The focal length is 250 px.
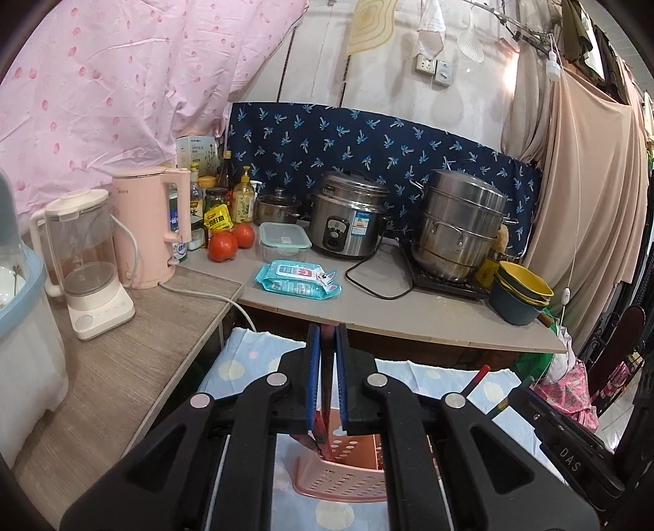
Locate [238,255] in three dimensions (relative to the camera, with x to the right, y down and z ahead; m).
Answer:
(-0.264, -0.028, 0.716)

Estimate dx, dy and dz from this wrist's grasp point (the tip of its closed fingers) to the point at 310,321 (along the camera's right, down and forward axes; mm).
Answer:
(-38, 93, 431)

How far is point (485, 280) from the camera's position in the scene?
0.827 metres

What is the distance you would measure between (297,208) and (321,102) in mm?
509

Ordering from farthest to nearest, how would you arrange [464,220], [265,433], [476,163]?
[476,163] → [464,220] → [265,433]

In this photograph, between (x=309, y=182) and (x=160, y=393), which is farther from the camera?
(x=309, y=182)

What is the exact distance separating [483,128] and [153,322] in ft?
4.616

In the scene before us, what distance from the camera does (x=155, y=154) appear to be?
58.4 centimetres

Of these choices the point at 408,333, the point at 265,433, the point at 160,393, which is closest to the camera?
the point at 265,433

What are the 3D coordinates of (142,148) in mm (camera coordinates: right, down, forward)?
(-521, -328, 506)

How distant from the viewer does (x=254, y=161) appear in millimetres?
1014

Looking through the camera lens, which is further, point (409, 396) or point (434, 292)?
point (434, 292)

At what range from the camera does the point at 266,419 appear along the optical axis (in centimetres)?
6.1

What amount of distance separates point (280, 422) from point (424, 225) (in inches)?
29.95

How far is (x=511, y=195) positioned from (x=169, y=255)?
1.259 meters

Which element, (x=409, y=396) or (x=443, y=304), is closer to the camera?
(x=409, y=396)

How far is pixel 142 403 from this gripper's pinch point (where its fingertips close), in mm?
302

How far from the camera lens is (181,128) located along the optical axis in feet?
2.290

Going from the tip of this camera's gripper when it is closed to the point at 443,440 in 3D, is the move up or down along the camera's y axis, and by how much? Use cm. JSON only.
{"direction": "down", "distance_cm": 2.1}

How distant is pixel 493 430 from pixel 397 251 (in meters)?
0.991

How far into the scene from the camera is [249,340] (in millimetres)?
451

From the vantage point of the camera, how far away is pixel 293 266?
0.627m

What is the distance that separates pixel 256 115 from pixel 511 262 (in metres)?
1.170

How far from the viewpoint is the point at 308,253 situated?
32.53 inches

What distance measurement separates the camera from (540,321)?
69.2cm

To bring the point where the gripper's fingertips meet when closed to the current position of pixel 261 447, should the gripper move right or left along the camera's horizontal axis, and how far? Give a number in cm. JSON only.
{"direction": "left", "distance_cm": 1.7}

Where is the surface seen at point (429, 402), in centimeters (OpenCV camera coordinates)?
(3.4, 4.6, 7.0)
